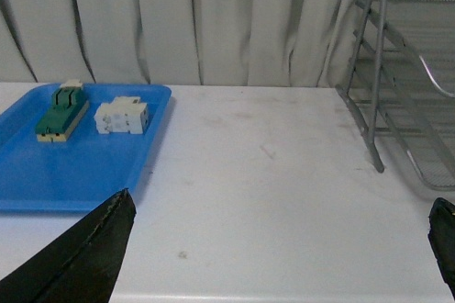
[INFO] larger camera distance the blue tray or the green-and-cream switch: green-and-cream switch
